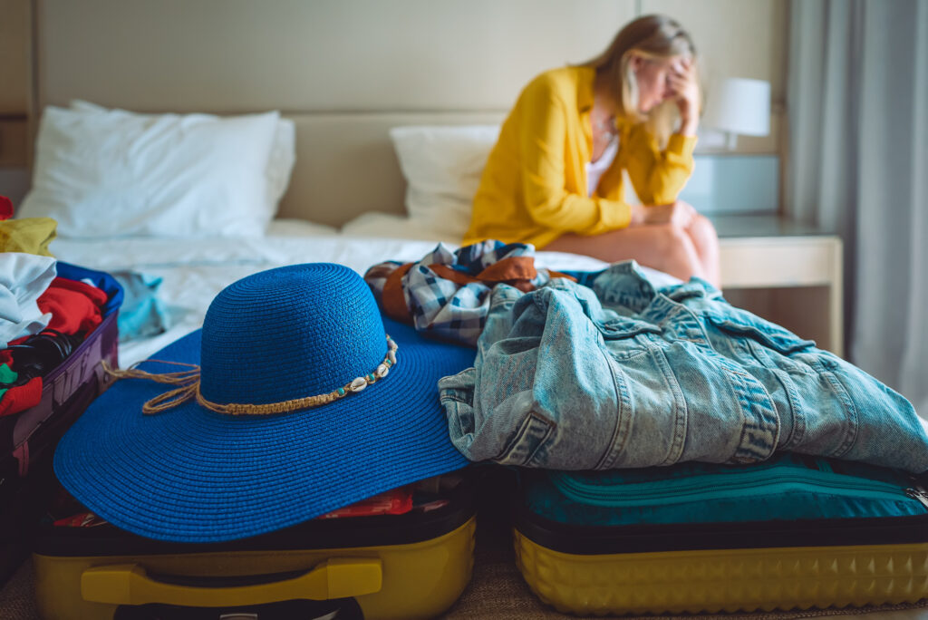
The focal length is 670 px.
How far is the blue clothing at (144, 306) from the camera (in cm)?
115.9
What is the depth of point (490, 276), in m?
1.061
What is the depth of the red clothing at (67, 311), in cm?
91.2
